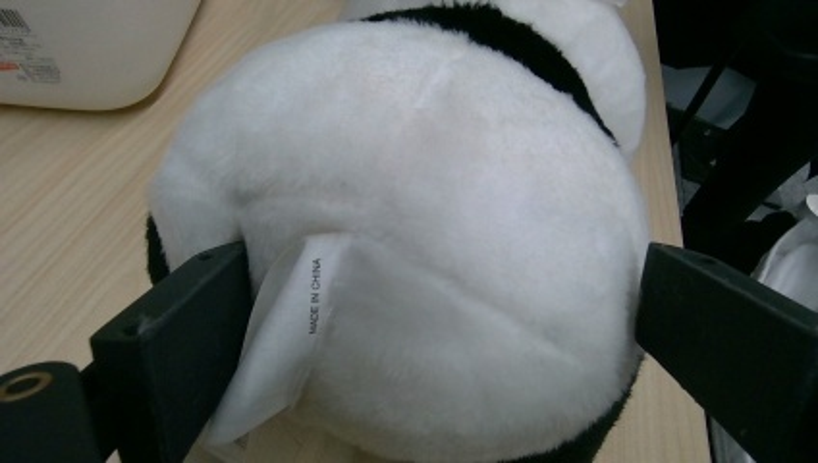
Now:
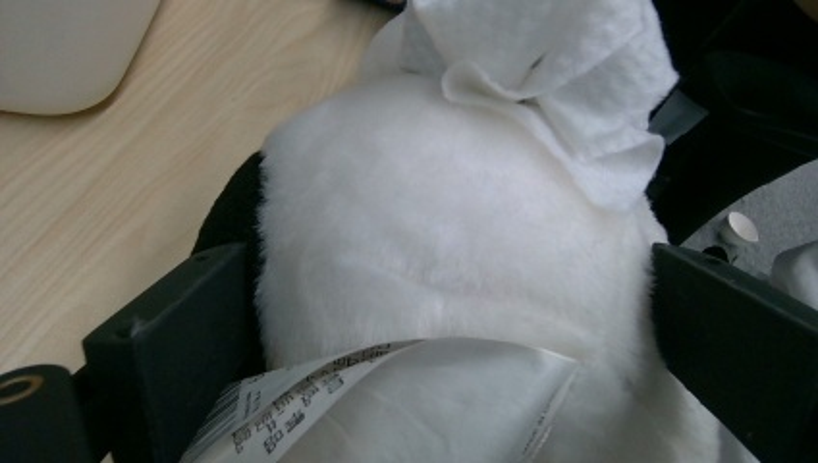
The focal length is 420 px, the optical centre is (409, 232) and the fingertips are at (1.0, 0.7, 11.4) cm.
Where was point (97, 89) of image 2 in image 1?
[142, 84]
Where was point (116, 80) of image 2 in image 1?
[160, 75]
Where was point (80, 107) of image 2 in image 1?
[127, 101]
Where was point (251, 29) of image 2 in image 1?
[281, 27]
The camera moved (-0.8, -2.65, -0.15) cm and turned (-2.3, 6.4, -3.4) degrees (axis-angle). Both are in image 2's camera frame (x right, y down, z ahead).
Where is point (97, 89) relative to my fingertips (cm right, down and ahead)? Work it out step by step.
In image 1: (142, 84)
Lens distortion: small
Corrected for the turn = (142, 84) rotated by (2.3, -6.4, 3.4) degrees = (77, 33)
Disparity in y = 33 - 89 = -56 px
Pixels from centre = 33 - 232 = -199 px
Depth = (focal length × move down - pixels from centre × move ahead) / disparity = (420 × (-2.65) - (-199) × (-0.15)) / (-56) = (-1113 - 29.85) / (-56) = -1142.85 / (-56) = 20.4 cm
Right of the camera ≈ -15.3 cm
Down from the camera ≈ -7.0 cm
Offset = (right, down, depth) - fingertips = (-15.3, -7.0, 20.4) - (1.0, 0.7, 11.4) = (-16.3, -7.7, 9.0) cm
Between the fingers? no
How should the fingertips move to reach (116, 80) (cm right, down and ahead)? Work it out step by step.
In image 1: (160, 75)
Lens distortion: small
Corrected for the turn = (160, 75) rotated by (2.3, -6.4, 3.4) degrees = (98, 25)
Disparity in y = 25 - 80 = -55 px
Pixels from centre = 25 - 232 = -207 px
Depth = (focal length × move down - pixels from centre × move ahead) / disparity = (420 × (-2.65) - (-207) × (-0.15)) / (-55) = (-1113 - 31.05) / (-55) = -1144.05 / (-55) = 20.8 cm
Right of the camera ≈ -14.7 cm
Down from the camera ≈ -7.6 cm
Offset = (right, down, depth) - fingertips = (-14.7, -7.6, 20.8) - (1.0, 0.7, 11.4) = (-15.7, -8.3, 9.4) cm
Between the fingers? no
